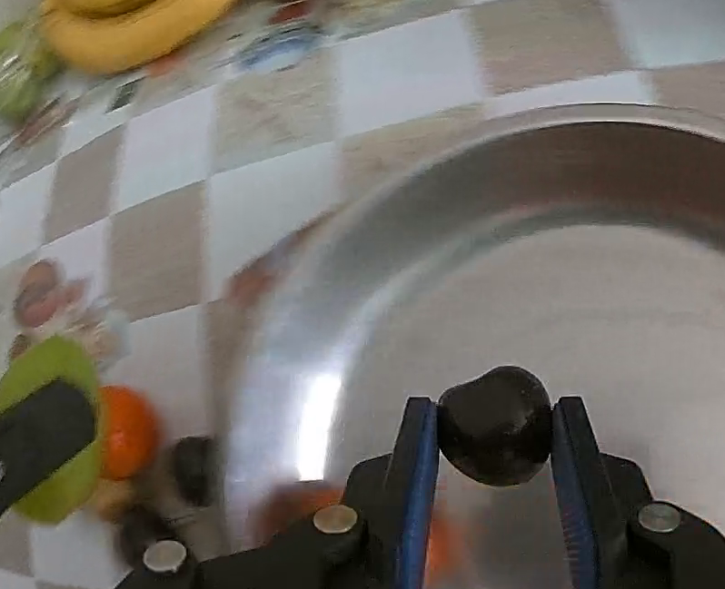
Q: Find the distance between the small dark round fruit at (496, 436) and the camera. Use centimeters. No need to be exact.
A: Around 11 cm.
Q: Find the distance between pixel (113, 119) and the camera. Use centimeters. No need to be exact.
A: Around 30 cm.
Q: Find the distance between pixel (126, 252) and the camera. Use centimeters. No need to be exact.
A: Around 26 cm.
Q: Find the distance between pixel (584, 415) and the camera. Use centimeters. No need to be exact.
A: Around 10 cm.
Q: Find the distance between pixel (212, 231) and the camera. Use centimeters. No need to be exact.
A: Around 24 cm.
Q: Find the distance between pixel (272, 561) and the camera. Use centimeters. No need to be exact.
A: Around 7 cm.
